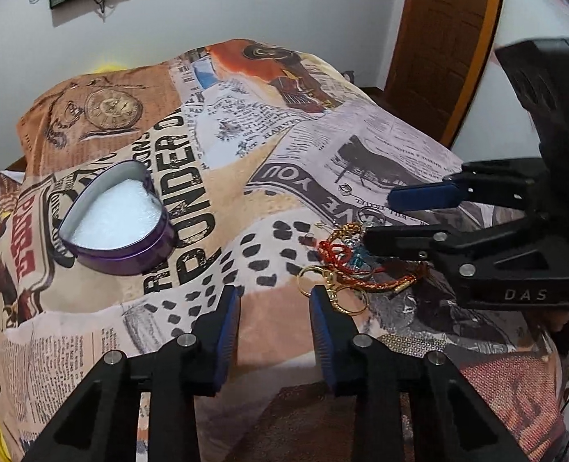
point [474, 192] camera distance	0.13 meters.
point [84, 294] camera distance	0.15 meters.
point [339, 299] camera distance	0.13 meters.
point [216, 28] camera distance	0.99 meters.
